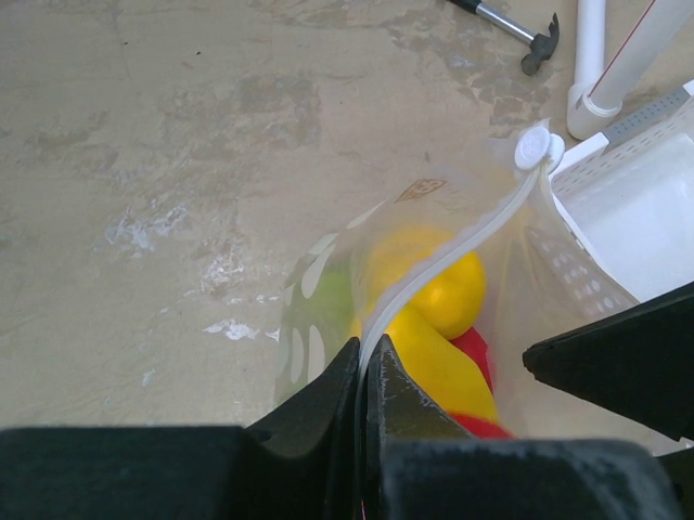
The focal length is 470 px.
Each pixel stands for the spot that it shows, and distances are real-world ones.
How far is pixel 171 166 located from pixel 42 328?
163 mm

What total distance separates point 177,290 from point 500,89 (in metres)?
0.338

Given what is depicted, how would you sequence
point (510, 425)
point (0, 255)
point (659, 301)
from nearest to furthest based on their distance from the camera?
point (659, 301), point (510, 425), point (0, 255)

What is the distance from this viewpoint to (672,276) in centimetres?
36.3

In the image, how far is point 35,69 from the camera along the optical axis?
17.96 inches

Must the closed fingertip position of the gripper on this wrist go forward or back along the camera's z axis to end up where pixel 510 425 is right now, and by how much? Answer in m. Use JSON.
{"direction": "forward", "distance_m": 0.194}

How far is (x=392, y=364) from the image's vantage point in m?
0.112

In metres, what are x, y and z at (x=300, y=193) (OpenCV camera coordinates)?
(-0.038, -0.057, 0.407)

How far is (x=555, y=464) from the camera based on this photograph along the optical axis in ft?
0.099

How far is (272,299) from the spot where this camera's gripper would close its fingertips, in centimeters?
24.2

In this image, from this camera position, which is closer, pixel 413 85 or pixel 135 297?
pixel 135 297

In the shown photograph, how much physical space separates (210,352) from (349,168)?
0.190 metres

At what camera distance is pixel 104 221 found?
0.409 metres

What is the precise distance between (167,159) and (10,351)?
7.56 inches

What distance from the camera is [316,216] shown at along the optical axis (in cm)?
40.0

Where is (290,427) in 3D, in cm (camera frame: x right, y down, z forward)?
(-0.9, 2.7, 7.6)

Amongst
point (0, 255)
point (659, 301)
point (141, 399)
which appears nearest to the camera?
point (659, 301)

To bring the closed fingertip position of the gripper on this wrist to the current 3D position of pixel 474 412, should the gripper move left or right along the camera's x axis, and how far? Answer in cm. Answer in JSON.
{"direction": "right", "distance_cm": 5.5}

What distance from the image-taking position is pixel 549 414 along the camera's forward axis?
34.2cm

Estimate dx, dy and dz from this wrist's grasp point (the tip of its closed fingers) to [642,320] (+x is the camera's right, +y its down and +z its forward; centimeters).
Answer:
(8.3, -0.7, -1.4)

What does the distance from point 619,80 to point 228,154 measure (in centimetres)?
32.4

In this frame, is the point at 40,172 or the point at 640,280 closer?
the point at 640,280

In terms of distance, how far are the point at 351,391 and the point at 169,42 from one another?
46.0cm

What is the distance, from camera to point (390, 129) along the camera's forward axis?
1.378 ft

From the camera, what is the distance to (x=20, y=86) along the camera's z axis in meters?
0.452

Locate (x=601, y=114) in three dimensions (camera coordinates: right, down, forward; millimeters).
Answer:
(207, -119, 358)

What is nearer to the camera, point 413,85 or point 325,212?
point 325,212
